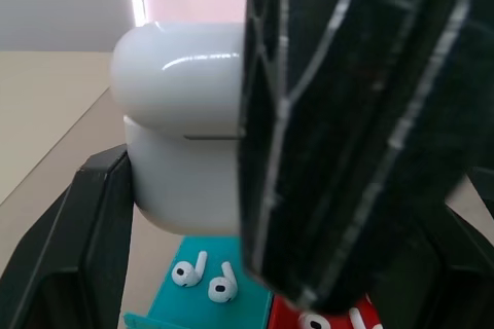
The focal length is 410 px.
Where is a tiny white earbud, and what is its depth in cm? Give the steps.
Pixel: (223, 288)
Edges: (222, 263), (222, 302)
Apparent size = 302 - 263 = 39 px
True size ~ 2.6 cm
Distance from the camera = focal length * true size / apparent size = 410 * 2.6 / 39 = 27.3 cm
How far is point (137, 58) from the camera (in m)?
0.074
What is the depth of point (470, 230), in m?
0.070
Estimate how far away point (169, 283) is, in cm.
27.1
